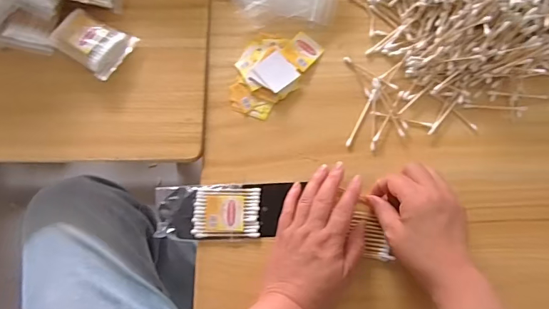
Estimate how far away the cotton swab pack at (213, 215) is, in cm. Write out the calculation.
Opposite edges: (155, 212), (258, 212)
Actual size: about 11.8 cm
Apparent size = 258 - 155 = 103 px
Focal length: about 420 px
Distance = focal length * actual size / apparent size = 420 * 11.8 / 103 = 48.1 cm
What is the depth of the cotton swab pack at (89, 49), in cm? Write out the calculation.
Opposite edges: (63, 19), (122, 62)
Actual size: about 8.6 cm
Apparent size = sqrt((122 - 63)^2 + (62 - 19)^2) = 73 px
Distance = focal length * actual size / apparent size = 420 * 8.6 / 73 = 49.5 cm
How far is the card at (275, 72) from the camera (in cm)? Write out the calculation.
Opposite edges: (256, 82), (284, 56)
Actual size: about 4.5 cm
Apparent size = sqrt((284 - 256)^2 + (82 - 56)^2) = 38 px
Distance = focal length * actual size / apparent size = 420 * 4.5 / 38 = 49.7 cm
